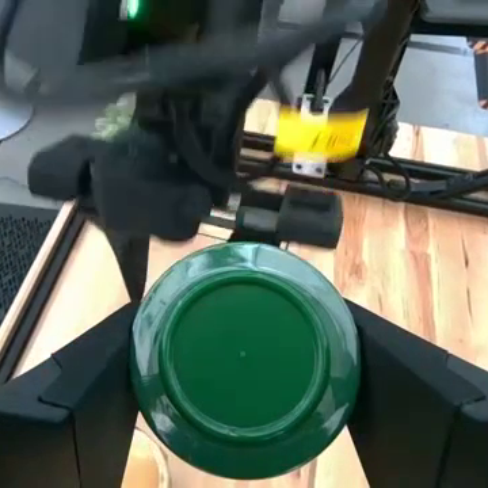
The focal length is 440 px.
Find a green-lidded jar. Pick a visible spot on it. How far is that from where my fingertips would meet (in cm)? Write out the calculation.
Where the fingertips would meet: at (236, 324), depth ~ 11.0 cm
Green-lidded jar: at (244, 366), depth ~ 8.0 cm
Forward = object depth - fingertip depth = 8.0 - 11.0 = -3.0 cm
Right of the fingertips ~ -0.1 cm
Down from the fingertips ~ 0.3 cm
Total distance = sqrt(forward**2 + right**2 + down**2) = sqrt((-3.0)**2 + (-0.1)**2 + 0.3**2) = 3.0 cm
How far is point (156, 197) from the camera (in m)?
0.20
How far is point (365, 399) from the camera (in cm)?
8.2
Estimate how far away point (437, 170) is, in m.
0.68
